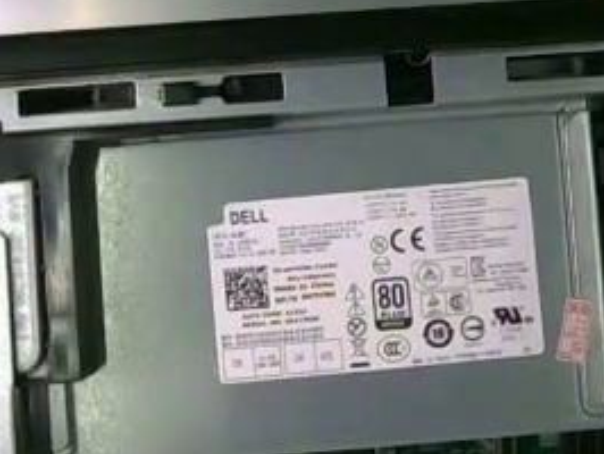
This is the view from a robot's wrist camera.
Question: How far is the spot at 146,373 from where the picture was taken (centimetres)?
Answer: Roughly 21.4 centimetres

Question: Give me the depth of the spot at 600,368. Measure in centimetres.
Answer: Roughly 21.4 centimetres

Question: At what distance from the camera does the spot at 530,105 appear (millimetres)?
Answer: Roughly 211 millimetres

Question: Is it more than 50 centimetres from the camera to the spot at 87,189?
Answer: No

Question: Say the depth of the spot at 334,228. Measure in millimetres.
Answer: Roughly 214 millimetres

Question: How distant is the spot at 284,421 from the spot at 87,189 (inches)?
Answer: Roughly 2.8 inches

